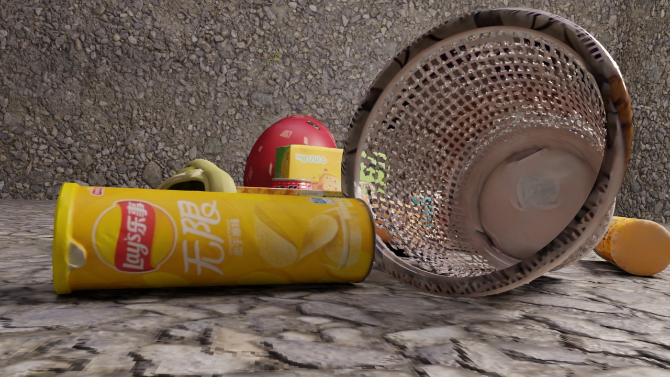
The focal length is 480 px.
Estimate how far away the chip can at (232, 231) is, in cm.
34.8
